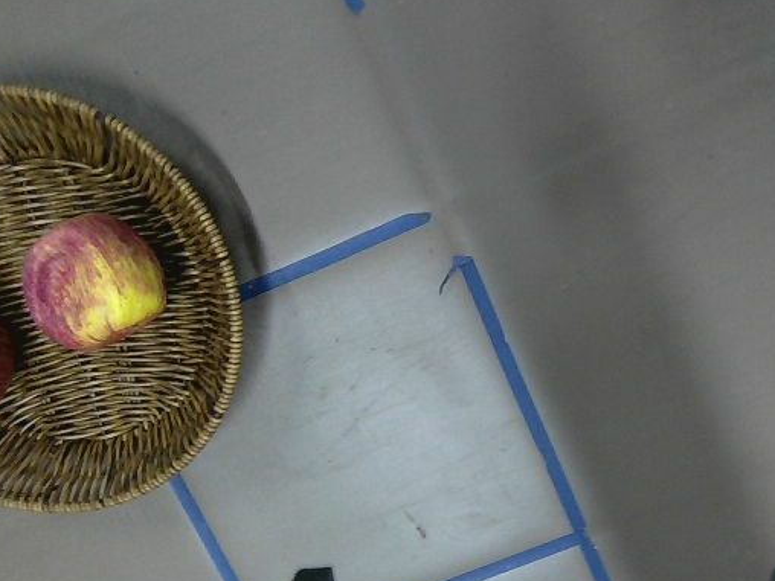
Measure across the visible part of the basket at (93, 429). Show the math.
Actual span: about 22.8 cm
Edges: (114, 119), (114, 503)
Apparent span = 503 - 119 = 384 px
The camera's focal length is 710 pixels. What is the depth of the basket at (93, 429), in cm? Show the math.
Depth = focal length * actual span / apparent span = 710 * 22.8 / 384 = 42.2 cm
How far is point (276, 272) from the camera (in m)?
0.444
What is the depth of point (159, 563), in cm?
49.6
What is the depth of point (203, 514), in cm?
48.6
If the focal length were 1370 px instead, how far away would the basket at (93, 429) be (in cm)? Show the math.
Depth = focal length * actual span / apparent span = 1370 * 22.8 / 384 = 81.3 cm
